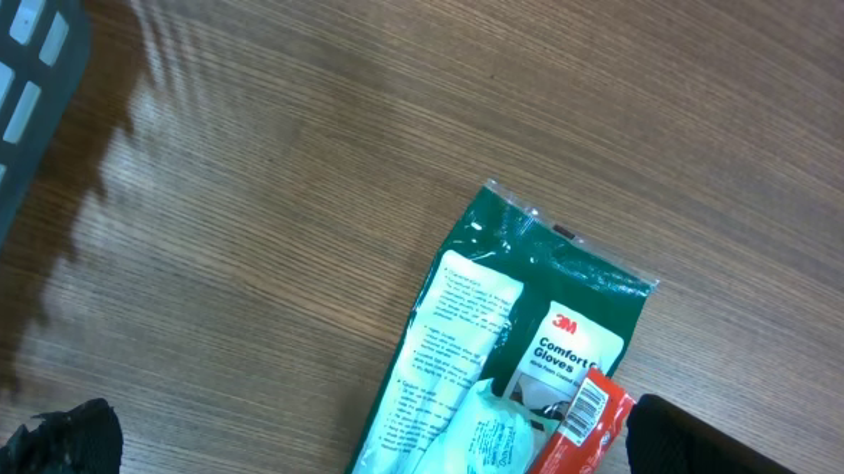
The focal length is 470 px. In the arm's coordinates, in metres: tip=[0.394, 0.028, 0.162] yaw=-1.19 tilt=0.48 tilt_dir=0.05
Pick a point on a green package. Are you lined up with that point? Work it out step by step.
Green package: pixel (529, 306)
Where the gripper would land: (333, 317)
Offset right in the picture ≈ 0.113 m
Offset up in the picture ≈ 0.006 m
Picture right, in the arm's axes = (cos(yaw), sin(yaw)) = (cos(-1.19), sin(-1.19)) = (0.372, -0.928)
Picture up, in the arm's axes = (-sin(yaw), cos(yaw)) = (0.928, 0.372)
Move = offset right × picture right + offset up × picture up = 0.113 × (0.372, -0.928) + 0.006 × (0.928, 0.372) = (0.048, -0.103) m
Target = tip + move = (0.394, 0.028) + (0.048, -0.103) = (0.442, -0.075) m
Length of the move = √(0.048² + (-0.103)²) = 0.114 m
Lined up (within 0.02 m)? 0.114 ≥ 0.02, so no
